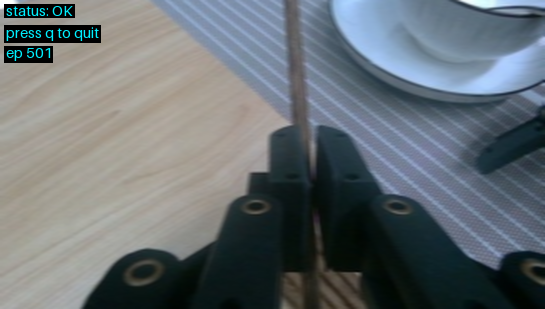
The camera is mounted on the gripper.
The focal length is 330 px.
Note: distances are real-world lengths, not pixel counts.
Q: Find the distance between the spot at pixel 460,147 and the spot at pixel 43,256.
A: 26.9 cm
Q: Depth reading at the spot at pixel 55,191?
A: 21.1 cm
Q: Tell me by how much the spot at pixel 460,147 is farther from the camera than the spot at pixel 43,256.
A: 3.5 cm
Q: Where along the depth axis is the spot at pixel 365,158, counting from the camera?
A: 22.1 cm
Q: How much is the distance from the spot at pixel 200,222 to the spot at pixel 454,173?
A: 16.5 cm
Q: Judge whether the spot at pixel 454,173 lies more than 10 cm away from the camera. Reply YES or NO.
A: YES
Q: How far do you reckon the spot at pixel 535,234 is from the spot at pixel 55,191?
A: 29.4 cm
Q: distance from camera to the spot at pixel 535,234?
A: 19.3 cm
